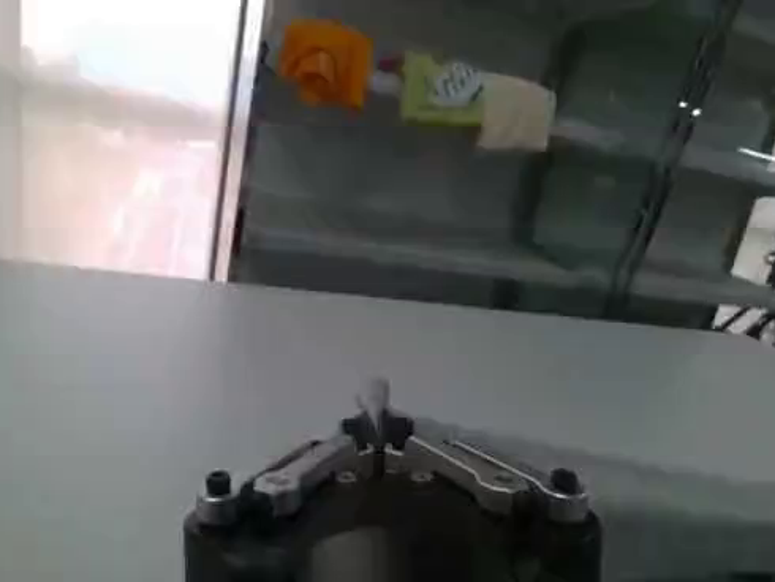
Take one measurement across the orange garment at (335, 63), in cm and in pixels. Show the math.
Physical span ≈ 17.5 cm
Opposite edges: (280, 58), (368, 67)
Span in the image = √((368 − 280)² + (67 − 58)²) = 88 px
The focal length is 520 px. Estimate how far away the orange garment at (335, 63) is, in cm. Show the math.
Depth = focal length × physical span ÷ span in the image = 520 × 17.5 ÷ 88 = 103.4 cm
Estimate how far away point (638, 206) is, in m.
1.229
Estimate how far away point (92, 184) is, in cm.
156.2
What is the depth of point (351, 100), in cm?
103.7
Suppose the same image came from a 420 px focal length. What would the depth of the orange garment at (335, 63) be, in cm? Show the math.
Depth = focal length × physical span ÷ span in the image = 420 × 17.5 ÷ 88 = 83.5 cm
